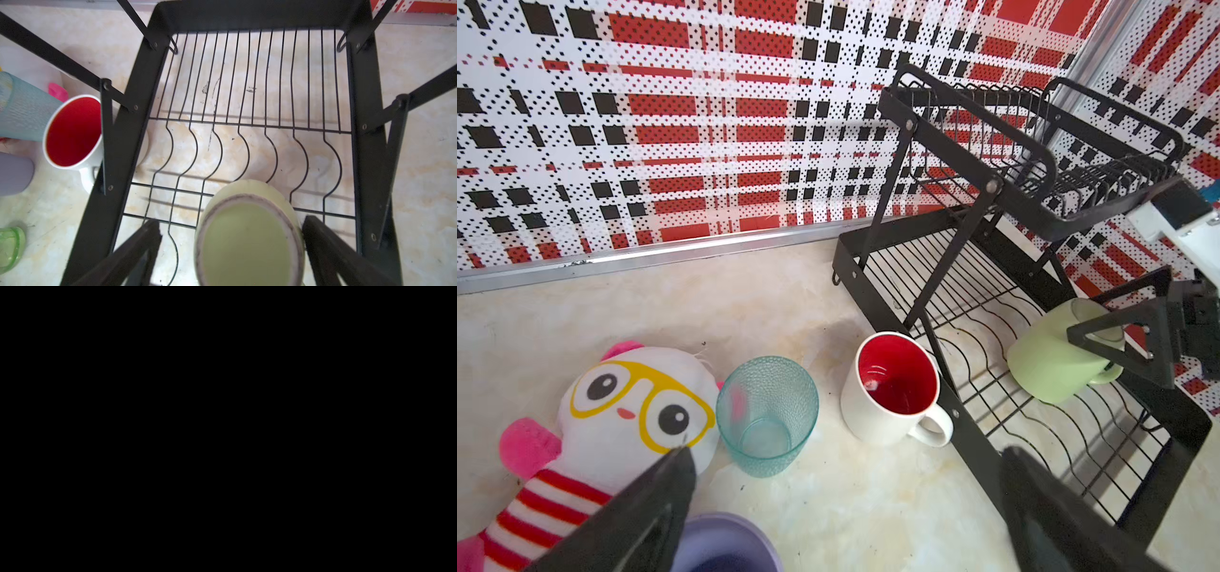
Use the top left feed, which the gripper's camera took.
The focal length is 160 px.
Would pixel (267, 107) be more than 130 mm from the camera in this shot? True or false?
True
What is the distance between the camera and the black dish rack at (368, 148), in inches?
7 in
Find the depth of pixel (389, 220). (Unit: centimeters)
14 cm
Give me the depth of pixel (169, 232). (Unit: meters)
0.22 m
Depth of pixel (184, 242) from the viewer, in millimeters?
210 mm
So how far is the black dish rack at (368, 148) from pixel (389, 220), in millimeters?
65 mm
